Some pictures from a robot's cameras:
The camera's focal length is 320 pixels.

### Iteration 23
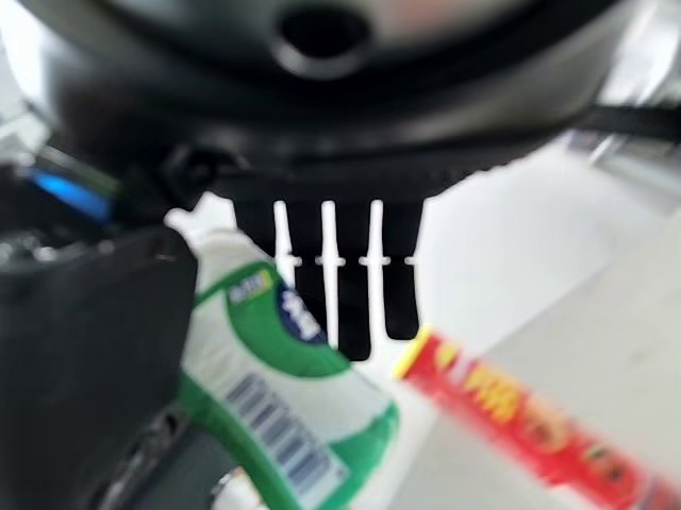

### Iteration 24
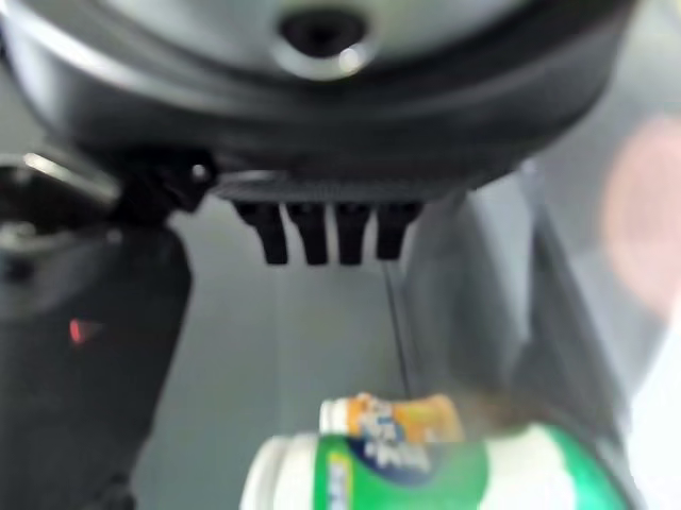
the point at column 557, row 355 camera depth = 0.154 m
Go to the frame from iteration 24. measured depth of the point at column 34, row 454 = 0.064 m
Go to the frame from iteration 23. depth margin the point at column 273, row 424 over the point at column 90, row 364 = 0.024 m
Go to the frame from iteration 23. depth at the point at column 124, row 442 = 0.074 m
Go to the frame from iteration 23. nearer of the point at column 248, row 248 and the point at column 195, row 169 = the point at column 195, row 169
